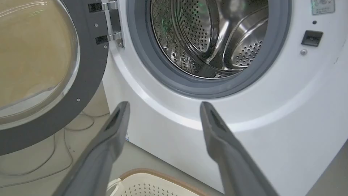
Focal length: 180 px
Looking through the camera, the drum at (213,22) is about 69.6 cm away.
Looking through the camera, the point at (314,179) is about 35.3 cm away.
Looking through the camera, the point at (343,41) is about 24.1 cm away.
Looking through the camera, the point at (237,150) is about 7.7 cm away.
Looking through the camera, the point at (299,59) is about 28.9 cm away.
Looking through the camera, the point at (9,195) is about 52.7 cm away.
